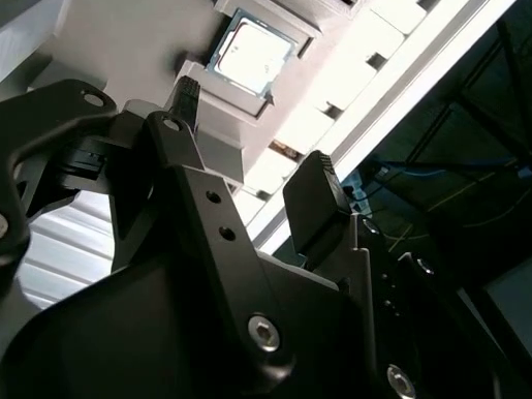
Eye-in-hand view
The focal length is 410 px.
Question: Any idea how wide the cpu at (251, 53) is?
Answer: Approx. 1.4 inches.

